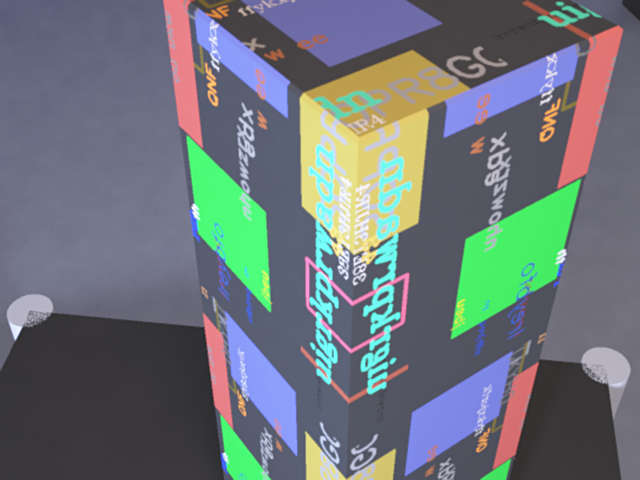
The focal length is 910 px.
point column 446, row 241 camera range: 186 millimeters
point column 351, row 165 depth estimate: 157 millimeters
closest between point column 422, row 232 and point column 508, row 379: Point column 422, row 232
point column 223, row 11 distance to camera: 184 millimeters
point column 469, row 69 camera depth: 168 millimeters
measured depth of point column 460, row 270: 196 millimeters
